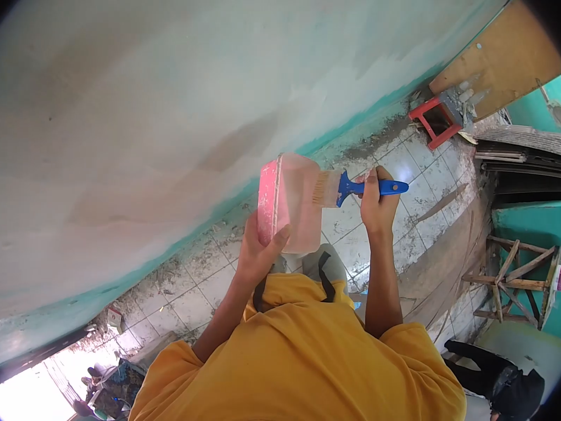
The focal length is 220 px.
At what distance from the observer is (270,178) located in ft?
1.307

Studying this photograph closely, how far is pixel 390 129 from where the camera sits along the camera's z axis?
4.495ft

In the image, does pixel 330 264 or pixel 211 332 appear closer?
pixel 211 332

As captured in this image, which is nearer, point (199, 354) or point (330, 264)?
point (199, 354)

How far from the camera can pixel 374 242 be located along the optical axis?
346 mm

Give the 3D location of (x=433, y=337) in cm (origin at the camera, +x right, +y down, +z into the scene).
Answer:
(140.0, 111.0, 131.5)

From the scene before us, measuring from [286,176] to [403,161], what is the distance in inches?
50.62

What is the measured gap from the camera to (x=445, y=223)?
1328mm

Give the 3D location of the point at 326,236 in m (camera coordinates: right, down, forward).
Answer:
(0.293, 0.164, 1.357)

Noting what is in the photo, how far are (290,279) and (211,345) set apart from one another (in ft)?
0.918

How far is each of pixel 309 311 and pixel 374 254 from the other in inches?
5.98

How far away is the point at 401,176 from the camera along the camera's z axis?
1.359 m

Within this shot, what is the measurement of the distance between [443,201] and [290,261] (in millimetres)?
1291

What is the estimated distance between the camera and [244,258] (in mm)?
357

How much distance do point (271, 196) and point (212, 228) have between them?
1.064m

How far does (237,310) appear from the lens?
338 millimetres

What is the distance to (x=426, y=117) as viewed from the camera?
1.393 meters

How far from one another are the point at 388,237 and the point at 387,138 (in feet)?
4.341

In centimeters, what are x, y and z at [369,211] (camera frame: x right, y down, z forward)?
(14.1, 0.1, 32.4)

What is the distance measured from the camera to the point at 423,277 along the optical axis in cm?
131.2
